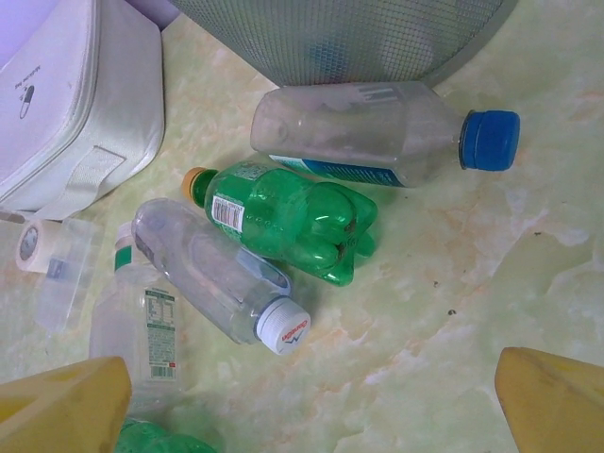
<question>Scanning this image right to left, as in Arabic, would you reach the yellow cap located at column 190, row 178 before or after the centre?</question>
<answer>after</answer>
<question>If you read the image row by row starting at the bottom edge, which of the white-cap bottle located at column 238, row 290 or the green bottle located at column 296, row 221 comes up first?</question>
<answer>the white-cap bottle</answer>
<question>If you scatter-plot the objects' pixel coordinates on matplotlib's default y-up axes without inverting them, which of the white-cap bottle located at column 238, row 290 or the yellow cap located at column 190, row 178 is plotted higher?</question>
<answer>the white-cap bottle</answer>
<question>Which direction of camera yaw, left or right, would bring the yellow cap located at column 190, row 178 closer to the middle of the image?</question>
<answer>left</answer>
